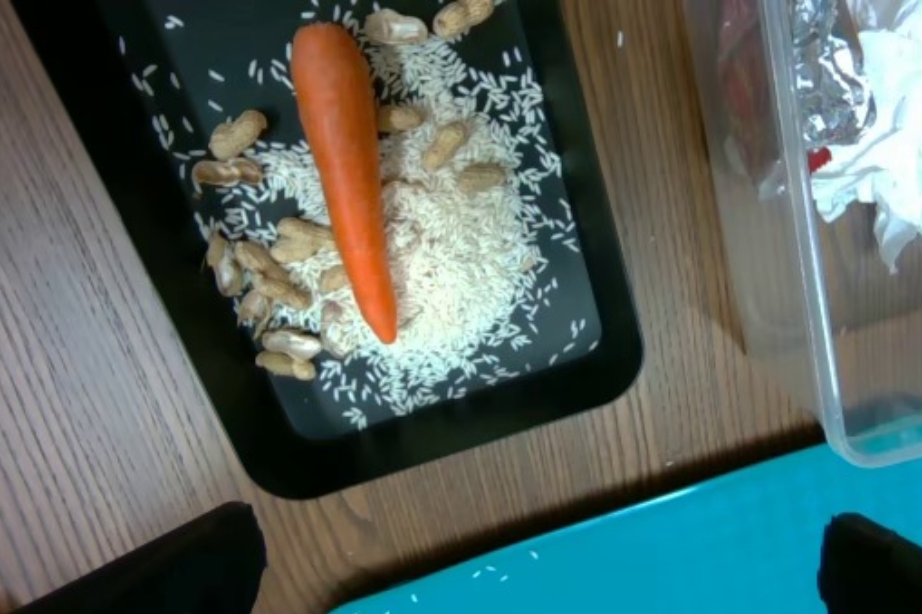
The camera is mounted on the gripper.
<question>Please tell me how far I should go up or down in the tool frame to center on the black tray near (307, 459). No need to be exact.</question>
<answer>Move the gripper 0.11m down.</answer>
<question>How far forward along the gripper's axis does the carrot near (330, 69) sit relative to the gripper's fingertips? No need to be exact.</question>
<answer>About 0.18m along the axis.</answer>
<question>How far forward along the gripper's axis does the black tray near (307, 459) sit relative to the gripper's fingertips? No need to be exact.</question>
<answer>About 0.16m along the axis.</answer>
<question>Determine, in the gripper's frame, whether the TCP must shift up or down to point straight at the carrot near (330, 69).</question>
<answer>Move up.</answer>
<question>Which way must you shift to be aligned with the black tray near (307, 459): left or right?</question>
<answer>Left, that's it.</answer>
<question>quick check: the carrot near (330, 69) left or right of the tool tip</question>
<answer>The carrot near (330, 69)? left.</answer>
